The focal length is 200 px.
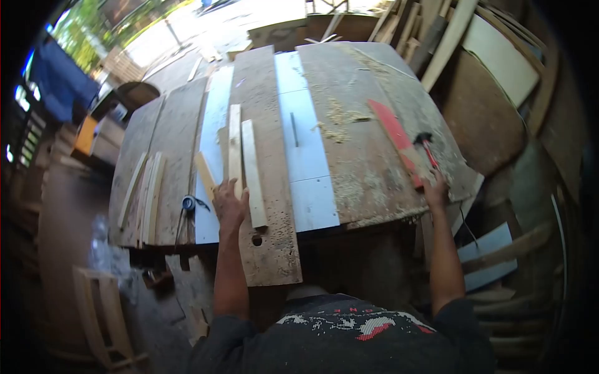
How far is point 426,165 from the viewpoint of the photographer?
590 mm

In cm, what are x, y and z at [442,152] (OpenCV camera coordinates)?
(55.3, -14.4, 59.0)

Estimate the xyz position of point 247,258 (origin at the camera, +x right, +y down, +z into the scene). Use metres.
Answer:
(-0.153, 0.204, 0.537)

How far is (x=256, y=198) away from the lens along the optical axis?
0.571 m

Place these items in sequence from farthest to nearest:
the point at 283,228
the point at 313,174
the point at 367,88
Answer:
1. the point at 367,88
2. the point at 313,174
3. the point at 283,228

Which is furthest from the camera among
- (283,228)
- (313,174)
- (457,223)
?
(457,223)

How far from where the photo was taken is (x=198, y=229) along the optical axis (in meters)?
0.599

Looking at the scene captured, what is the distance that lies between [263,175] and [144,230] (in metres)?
0.533

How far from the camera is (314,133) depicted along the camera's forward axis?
0.667 metres

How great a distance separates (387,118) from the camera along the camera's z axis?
651 millimetres

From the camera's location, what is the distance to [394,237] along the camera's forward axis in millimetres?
1205

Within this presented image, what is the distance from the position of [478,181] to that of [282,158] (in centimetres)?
112.8

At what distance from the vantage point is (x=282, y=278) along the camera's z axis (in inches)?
19.86

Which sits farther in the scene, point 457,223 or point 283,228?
point 457,223

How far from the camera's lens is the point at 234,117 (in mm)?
681

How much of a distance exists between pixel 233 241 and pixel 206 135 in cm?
52.4

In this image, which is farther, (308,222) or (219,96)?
(219,96)

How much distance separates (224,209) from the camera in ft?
1.441

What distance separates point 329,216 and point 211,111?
68.1 cm

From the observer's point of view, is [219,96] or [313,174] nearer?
[313,174]

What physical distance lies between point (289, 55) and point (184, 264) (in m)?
1.367

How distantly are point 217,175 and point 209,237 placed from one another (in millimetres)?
218

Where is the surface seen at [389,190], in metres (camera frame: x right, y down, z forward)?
(0.286, 0.004, 0.572)
